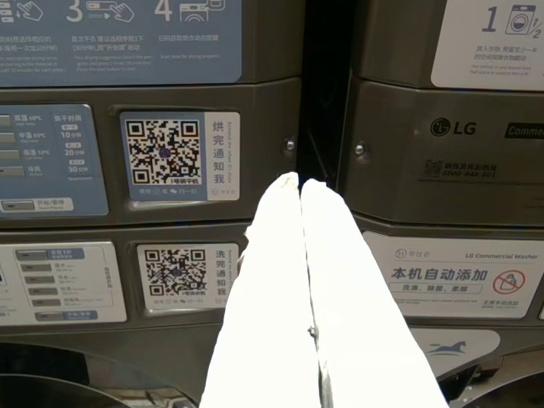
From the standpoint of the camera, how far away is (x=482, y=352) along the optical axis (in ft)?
1.813

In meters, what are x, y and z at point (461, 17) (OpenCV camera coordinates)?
(0.141, -0.139, 0.365)

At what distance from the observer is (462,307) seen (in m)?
0.517

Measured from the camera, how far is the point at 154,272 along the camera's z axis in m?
0.475

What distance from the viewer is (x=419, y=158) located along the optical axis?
42.4cm

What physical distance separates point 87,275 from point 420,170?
0.330 m

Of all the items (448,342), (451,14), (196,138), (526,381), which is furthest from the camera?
(526,381)

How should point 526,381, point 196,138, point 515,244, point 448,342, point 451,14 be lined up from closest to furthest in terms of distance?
point 451,14 → point 196,138 → point 515,244 → point 448,342 → point 526,381

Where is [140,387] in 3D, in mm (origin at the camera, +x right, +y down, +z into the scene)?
(-162, 227, 574)

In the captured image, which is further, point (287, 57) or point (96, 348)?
point (96, 348)

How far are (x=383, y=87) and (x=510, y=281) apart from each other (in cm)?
25.5

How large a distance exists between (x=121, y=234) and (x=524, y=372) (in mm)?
514

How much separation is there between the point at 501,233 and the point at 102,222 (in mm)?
380

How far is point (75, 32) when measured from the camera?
0.349 metres

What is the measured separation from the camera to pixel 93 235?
437 mm

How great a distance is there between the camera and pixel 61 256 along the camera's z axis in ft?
1.459

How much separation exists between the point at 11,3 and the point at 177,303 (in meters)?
0.307

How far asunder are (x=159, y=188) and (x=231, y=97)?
0.346 ft

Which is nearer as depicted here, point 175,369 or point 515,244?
point 515,244

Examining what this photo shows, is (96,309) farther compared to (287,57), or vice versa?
(96,309)

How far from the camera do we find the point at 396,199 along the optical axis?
446mm

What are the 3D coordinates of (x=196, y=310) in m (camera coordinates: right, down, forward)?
(-0.082, 0.114, 0.505)

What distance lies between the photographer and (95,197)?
1.367ft
